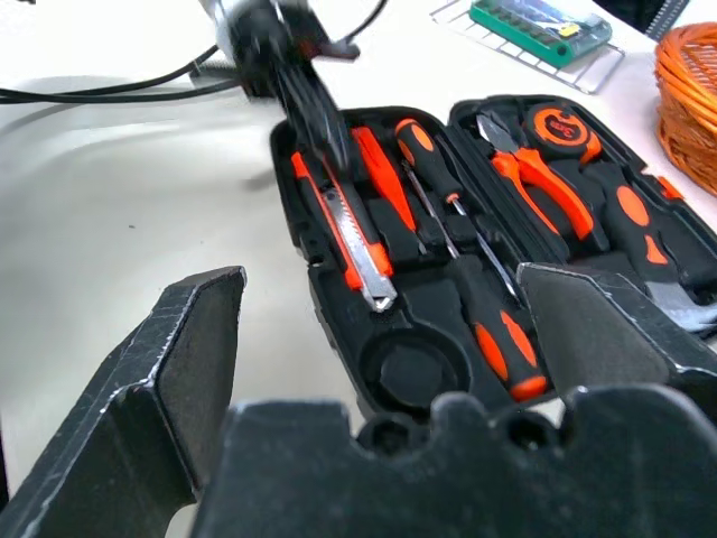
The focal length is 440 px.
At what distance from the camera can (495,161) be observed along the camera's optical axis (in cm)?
32.7

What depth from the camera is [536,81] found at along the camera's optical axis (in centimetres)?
46.0

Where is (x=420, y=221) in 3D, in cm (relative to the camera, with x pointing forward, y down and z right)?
(29.1, -3.1, 4.3)

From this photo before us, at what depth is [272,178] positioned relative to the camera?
32.5 cm

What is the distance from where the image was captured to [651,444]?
43 millimetres

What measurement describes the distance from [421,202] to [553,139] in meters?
0.129

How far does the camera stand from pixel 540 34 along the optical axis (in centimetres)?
47.8

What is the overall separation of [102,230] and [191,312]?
0.249 metres

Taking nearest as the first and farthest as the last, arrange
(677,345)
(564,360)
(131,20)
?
(677,345) → (564,360) → (131,20)

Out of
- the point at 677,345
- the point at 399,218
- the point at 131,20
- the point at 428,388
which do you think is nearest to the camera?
the point at 677,345

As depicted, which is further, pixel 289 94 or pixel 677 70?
pixel 677 70

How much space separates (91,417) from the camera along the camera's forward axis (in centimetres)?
5.5

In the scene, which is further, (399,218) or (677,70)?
(677,70)

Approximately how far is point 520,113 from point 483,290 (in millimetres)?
191

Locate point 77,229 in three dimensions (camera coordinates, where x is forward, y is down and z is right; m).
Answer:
(0.276, -0.025, -0.176)

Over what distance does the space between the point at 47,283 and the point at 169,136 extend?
145mm

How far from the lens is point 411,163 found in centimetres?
32.7

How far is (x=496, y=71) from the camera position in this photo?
18.32 inches

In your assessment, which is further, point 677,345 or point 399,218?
point 399,218

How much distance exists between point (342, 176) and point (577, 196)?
0.169 m

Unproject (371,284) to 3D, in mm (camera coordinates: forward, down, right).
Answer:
(252, 9, 9)

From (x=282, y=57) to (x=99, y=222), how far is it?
156mm

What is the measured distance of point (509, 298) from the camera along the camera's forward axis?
10.19 inches
